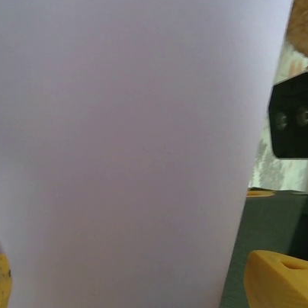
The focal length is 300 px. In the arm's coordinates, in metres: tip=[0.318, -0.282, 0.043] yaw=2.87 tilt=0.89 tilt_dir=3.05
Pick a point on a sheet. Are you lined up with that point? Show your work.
Sheet: pixel (93, 148)
Where the gripper would land if it went straight down: (123, 265)
Offset right in the image: about -0.002 m
Offset up in the image: about 0.038 m
Image right, in the arm's axes = (cos(yaw), sin(yaw)) = (cos(2.87), sin(2.87)) = (-0.963, 0.268)
Image up, in the arm's axes = (-sin(yaw), cos(yaw)) = (-0.268, -0.963)
Move = offset right * image right + offset up * image up = -0.002 * (-0.963, 0.268) + 0.038 * (-0.268, -0.963) = (-0.008, -0.037) m
Target = tip + move = (0.318, -0.282) + (-0.008, -0.037) = (0.310, -0.319) m
Distance to move = sqrt((-0.008)^2 + (-0.037)^2) = 0.038 m
Lined up (within 0.02 m)? 0.038 >= 0.02, so no
